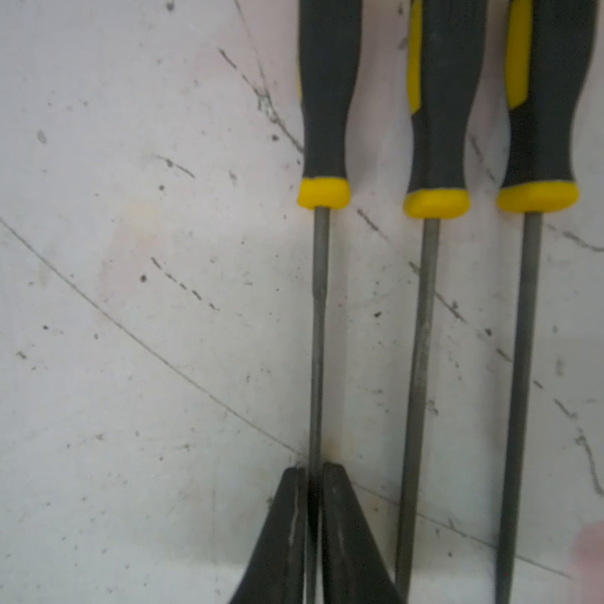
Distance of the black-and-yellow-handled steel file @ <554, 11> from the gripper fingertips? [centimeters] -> 11.9 cm
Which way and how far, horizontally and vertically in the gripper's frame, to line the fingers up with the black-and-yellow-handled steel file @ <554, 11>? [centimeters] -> right by 5.1 cm, up by 10.4 cm
